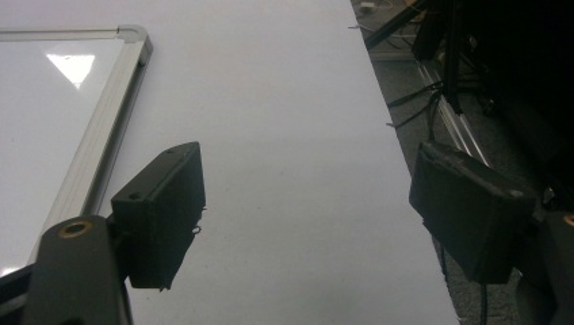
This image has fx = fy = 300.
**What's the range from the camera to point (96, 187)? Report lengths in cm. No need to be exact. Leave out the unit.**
16

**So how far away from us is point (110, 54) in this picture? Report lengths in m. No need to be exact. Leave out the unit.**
0.23

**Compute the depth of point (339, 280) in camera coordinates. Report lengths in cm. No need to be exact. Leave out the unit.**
14

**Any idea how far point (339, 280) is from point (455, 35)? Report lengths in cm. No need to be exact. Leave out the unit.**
111

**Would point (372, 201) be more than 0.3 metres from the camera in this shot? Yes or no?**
no

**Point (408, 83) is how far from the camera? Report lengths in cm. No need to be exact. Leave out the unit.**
132

